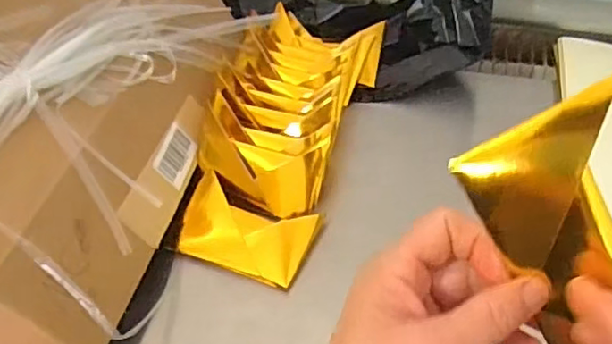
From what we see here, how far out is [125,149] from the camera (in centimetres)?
44.9

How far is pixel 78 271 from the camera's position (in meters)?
0.394

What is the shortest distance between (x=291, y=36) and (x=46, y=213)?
302 mm

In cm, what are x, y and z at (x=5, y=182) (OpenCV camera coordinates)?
(-17.9, 0.9, 39.1)

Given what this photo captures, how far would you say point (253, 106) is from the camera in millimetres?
527

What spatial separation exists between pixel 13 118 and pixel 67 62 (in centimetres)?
5.5

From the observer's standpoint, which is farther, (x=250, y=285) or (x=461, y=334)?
(x=250, y=285)

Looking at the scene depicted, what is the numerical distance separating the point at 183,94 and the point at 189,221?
107 millimetres

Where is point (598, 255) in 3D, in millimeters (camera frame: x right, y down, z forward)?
(128, 36, 249)

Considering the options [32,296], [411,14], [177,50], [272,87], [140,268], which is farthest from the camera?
[411,14]

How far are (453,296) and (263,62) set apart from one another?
34.7cm

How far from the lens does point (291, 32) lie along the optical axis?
60.6 centimetres

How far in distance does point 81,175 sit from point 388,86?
0.980 feet

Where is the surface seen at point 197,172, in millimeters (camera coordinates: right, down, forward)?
(-86, 2, 509)

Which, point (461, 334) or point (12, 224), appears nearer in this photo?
point (461, 334)

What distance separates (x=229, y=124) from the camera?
51.2 centimetres

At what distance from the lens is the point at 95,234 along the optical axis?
41.3 centimetres

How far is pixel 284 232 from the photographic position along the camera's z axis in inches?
18.38

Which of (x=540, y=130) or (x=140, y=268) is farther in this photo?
(x=140, y=268)

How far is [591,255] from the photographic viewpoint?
251 mm

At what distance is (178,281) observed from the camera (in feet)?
1.501

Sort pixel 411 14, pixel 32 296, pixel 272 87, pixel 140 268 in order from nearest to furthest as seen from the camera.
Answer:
pixel 32 296 < pixel 140 268 < pixel 272 87 < pixel 411 14

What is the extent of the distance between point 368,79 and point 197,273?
257 mm
